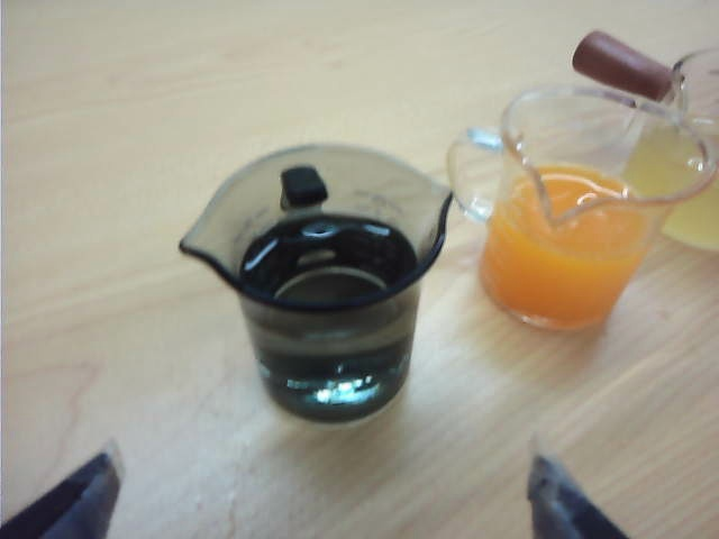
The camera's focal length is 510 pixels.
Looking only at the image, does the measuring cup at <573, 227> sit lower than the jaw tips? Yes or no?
no
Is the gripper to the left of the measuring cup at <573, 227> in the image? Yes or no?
yes
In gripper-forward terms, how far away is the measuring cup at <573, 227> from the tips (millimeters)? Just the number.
69
